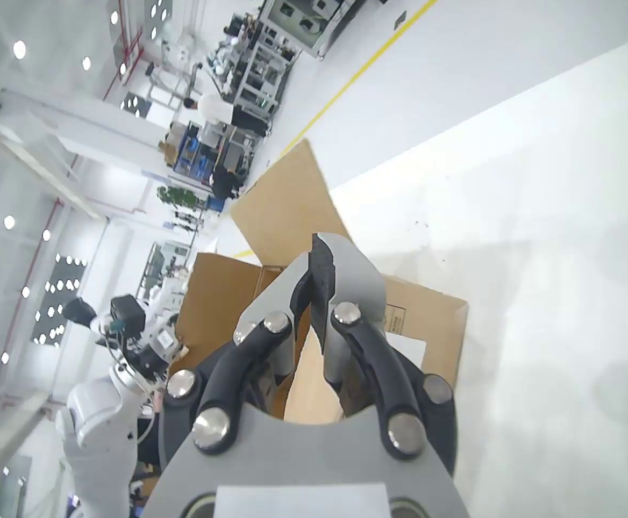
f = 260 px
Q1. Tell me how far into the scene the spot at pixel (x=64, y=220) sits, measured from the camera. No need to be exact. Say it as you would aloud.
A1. six hundred five centimetres

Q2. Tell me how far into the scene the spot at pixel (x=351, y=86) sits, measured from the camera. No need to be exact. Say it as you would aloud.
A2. two hundred thirty centimetres

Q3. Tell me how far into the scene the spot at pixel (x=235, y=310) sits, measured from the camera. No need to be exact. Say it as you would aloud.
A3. forty-eight centimetres

